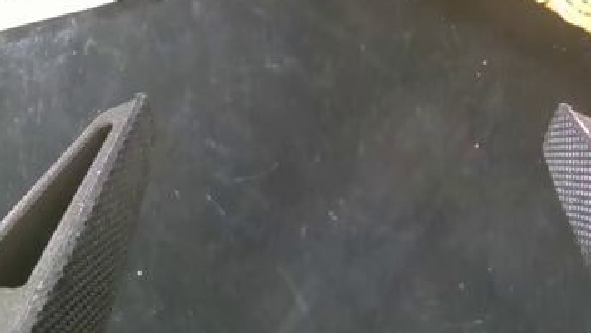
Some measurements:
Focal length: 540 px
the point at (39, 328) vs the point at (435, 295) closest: The point at (39, 328).
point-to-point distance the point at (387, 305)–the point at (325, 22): 0.143 m.
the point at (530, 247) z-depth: 0.249 m.
